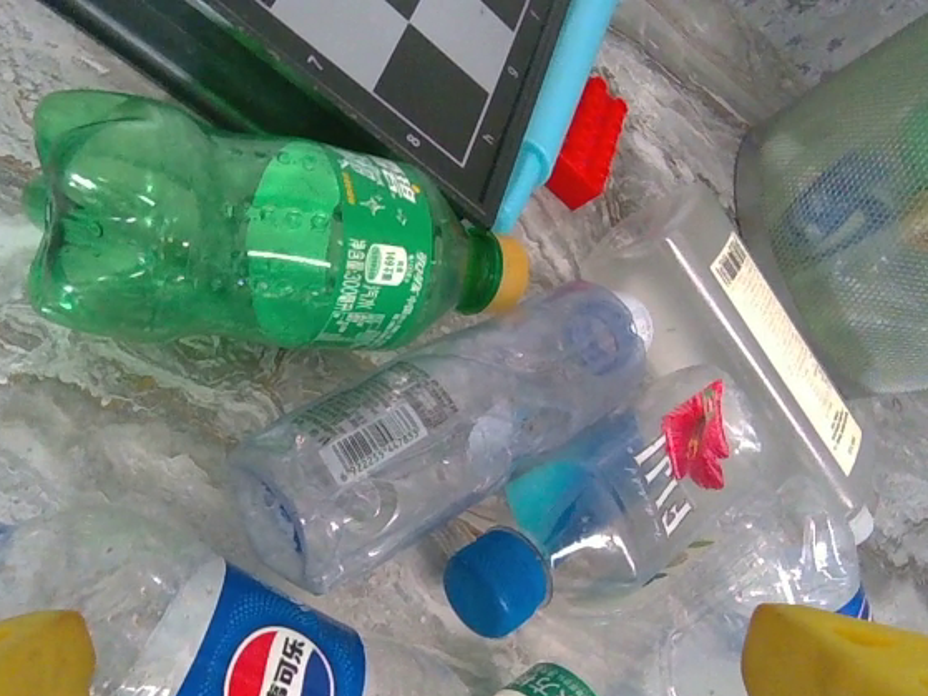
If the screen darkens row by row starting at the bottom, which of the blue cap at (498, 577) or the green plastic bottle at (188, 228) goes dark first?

The blue cap

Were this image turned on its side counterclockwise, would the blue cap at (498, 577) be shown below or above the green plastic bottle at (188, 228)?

Above

